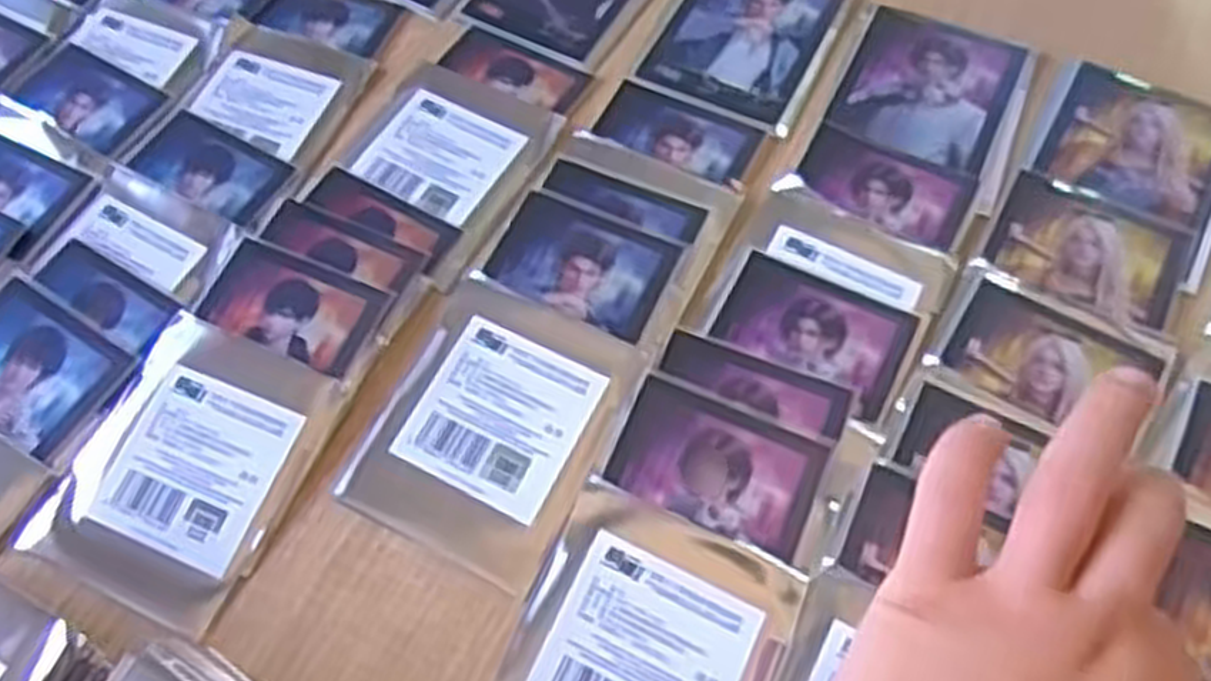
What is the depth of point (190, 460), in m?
0.414
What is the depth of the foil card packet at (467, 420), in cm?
42.0
